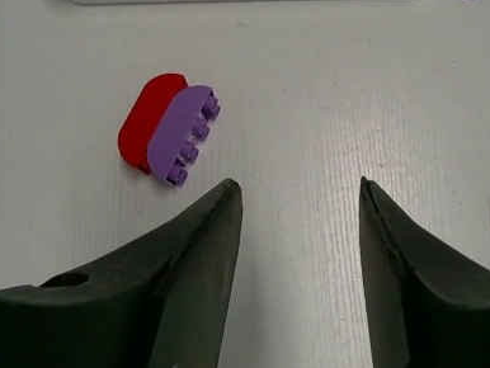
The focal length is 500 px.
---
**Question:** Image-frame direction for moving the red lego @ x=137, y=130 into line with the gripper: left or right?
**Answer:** right

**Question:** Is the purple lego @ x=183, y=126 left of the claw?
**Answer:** yes

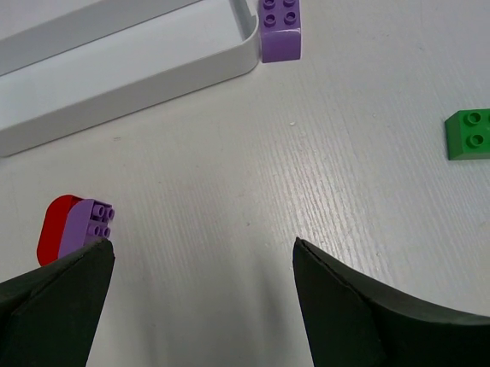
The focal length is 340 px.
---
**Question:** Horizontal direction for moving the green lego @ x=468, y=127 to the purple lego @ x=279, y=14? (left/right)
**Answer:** left

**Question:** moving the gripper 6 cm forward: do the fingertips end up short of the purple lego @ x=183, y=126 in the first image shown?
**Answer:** yes

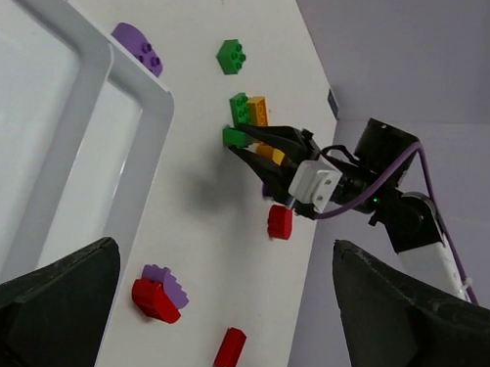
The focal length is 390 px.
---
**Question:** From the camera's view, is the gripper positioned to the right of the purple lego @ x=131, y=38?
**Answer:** yes

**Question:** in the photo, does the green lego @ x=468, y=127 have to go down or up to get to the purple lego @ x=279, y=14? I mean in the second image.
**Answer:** up

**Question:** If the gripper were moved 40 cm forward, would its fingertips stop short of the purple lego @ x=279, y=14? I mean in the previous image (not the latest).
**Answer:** no

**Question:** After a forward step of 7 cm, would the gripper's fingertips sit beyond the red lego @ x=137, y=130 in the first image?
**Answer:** no

